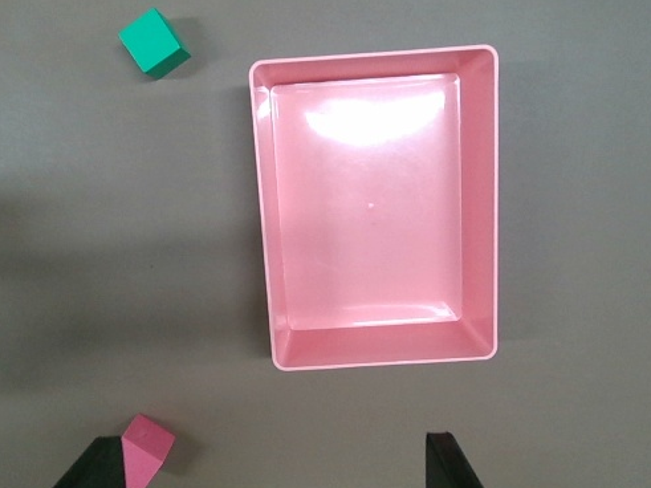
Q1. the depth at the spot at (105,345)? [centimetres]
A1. About 65.0 cm.

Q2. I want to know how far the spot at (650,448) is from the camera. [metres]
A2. Estimated at 0.685 m.

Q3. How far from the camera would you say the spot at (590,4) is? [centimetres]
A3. Its depth is about 58.4 cm.

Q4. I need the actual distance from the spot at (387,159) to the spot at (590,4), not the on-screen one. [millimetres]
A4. Somewhere around 281 mm.

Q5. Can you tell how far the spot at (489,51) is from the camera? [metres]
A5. 0.495 m from the camera.

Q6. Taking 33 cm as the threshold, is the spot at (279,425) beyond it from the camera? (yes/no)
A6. yes

